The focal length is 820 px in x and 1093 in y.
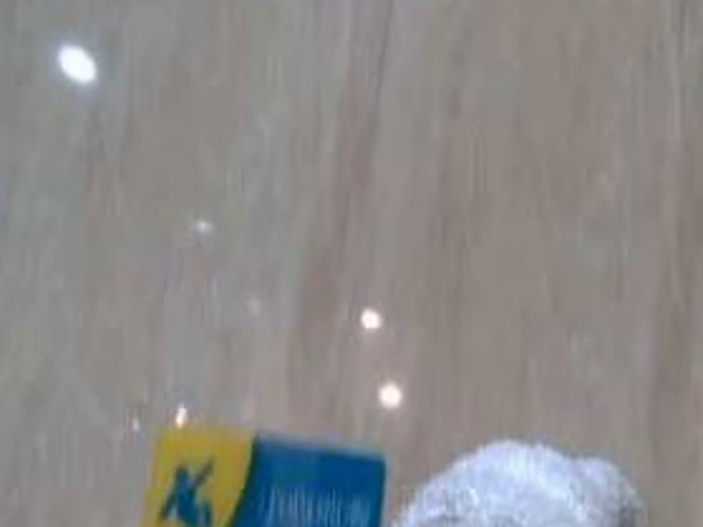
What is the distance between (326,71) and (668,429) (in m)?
0.25

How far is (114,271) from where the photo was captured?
48.9 centimetres

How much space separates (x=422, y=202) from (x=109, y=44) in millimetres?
194

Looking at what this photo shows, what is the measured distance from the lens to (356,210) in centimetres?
48.0

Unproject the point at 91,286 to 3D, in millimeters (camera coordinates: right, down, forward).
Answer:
(-136, 9, 489)

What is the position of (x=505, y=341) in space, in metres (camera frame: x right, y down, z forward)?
(0.086, 0.032, 0.452)

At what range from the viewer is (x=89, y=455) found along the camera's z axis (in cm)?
46.8

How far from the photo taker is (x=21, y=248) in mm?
499

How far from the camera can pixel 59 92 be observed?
51.7 cm

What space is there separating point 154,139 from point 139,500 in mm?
152

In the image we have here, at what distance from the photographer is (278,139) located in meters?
0.49

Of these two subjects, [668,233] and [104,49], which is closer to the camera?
[668,233]

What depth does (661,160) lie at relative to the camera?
0.46 metres

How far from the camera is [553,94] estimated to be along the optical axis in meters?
0.48

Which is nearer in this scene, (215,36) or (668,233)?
(668,233)

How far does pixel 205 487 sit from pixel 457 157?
0.19m

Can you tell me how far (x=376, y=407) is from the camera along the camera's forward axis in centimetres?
45.3

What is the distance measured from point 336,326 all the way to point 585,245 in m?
0.14

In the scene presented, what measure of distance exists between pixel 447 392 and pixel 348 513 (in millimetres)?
70

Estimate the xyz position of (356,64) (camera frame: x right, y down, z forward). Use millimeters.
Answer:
(6, -88, 500)
